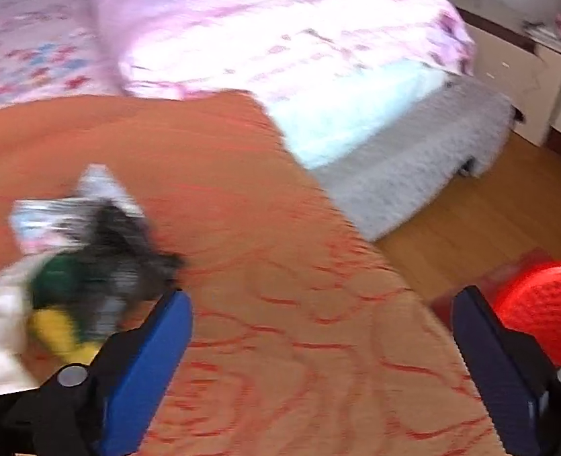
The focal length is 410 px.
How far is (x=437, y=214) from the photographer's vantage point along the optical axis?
110.4 centimetres

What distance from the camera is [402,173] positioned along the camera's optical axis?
2.988 feet

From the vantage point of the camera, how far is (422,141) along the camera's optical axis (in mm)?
908

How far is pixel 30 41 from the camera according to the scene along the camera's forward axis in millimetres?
932

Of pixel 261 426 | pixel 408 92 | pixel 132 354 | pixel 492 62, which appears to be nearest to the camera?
pixel 132 354

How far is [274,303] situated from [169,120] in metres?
0.215

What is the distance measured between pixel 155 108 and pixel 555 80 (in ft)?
4.665

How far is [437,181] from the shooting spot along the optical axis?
3.390 ft

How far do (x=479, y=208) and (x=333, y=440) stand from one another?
111.3cm

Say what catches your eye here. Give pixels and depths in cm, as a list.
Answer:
- orange rose-patterned bedcover (253, 413): 17.9 cm

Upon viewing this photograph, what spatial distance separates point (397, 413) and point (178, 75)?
1.960ft

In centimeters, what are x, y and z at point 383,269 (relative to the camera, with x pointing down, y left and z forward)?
(2.5, -6.1, 23.9)

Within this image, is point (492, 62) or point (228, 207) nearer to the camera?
point (228, 207)

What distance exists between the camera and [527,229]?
105.5 cm

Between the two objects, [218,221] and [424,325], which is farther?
[218,221]

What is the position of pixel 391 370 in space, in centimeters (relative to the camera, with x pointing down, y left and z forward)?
(7.2, -5.3, 19.2)

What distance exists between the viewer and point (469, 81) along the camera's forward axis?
105.4 cm

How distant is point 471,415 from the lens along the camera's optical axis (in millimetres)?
171
